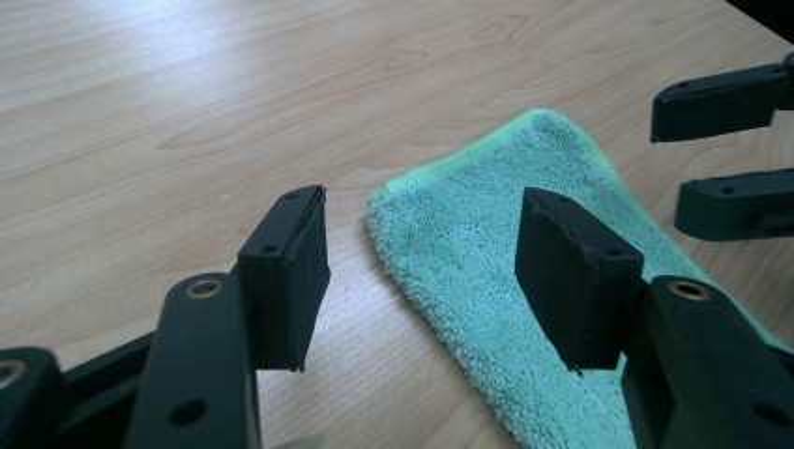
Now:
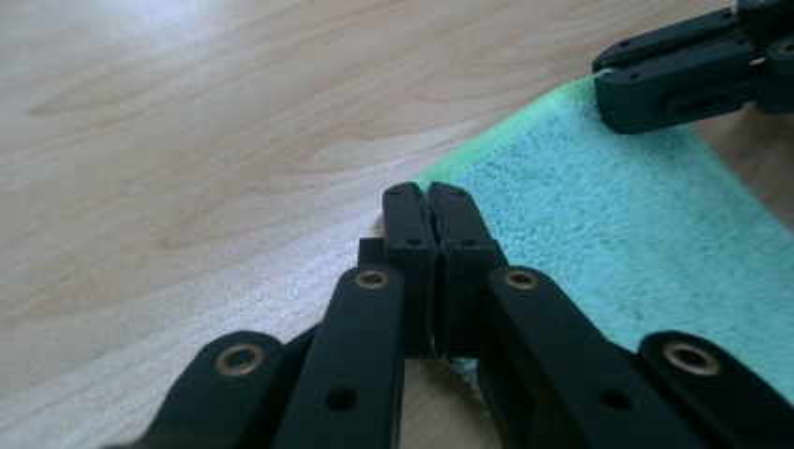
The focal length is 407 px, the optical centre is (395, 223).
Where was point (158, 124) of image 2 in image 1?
[237, 156]
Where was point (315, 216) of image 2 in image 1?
[340, 217]
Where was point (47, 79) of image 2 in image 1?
[168, 126]
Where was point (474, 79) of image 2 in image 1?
[451, 130]
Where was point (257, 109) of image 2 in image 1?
[301, 147]
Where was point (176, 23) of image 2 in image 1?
[248, 90]
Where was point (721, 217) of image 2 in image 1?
[626, 227]
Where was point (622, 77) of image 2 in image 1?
moved
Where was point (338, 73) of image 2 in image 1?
[356, 125]
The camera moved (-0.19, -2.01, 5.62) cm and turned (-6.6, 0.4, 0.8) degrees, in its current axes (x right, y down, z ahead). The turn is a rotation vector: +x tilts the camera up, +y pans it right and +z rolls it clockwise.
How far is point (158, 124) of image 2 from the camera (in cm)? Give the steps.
In image 1: (237, 156)
Lens distortion: small
Corrected for the turn = (237, 156) rotated by (6.6, -0.4, -0.8) degrees = (228, 109)
Parallax in x = 228 - 158 = 70 px
Pixels from centre = 228 - 395 = -167 px
Depth = (focal length * move right - pixels from centre * move ahead) / parallax = (407 * (-0.19) - (-167) * 5.62) / 70 = (-77.33 - (-938.54)) / 70 = 861.21 / 70 = 12.3 cm
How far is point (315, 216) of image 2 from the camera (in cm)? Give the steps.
In image 1: (340, 217)
Lens distortion: small
Corrected for the turn = (340, 217) rotated by (6.6, -0.4, -0.8) degrees = (336, 171)
Parallax in y = 171 - 216 = -45 px
Pixels from centre = 171 - 223 = -52 px
Depth = (focal length * move down - pixels from centre * move ahead) / parallax = (407 * (-2.01) - (-52) * 5.62) / (-45) = (-818.07 - (-292.24)) / (-45) = -525.83 / (-45) = 11.7 cm
